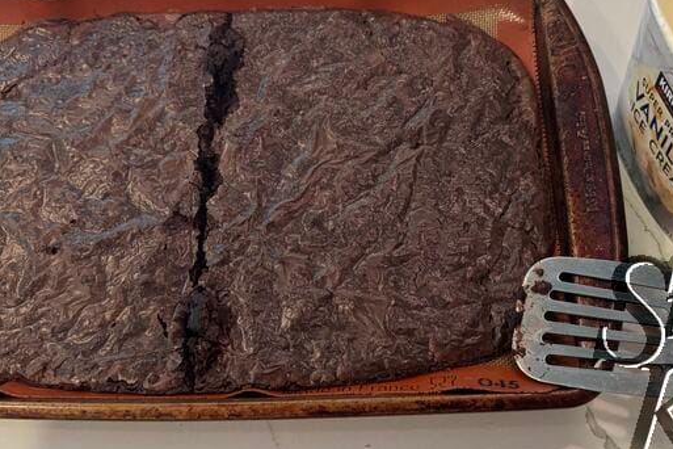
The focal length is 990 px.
Q: What's farther from the viewpoint: the spot at pixel 497,55 or the spot at pixel 579,339?
A: The spot at pixel 497,55 is the more distant one.
Q: How much farther away does the spot at pixel 137,7 sit than the metal spatula at 584,319 in centimetres?
A: Roughly 11.8 centimetres.
Q: In this picture, how far from the camera is the brownie at 366,202 in centimetres?
A: 58.0 centimetres from the camera.
Q: Camera distance of the spot at pixel 493,327 in centimetres?
A: Estimated at 55.5 centimetres.
Q: how far between the brownie at 366,202 and the metal spatula at 584,319
In centimetres, please.
A: Straight line: 14.2 centimetres.
Q: Judging from the image, how far is the spot at pixel 579,339 from the spot at pixel 493,327 in centimetres?
A: ~4.7 centimetres
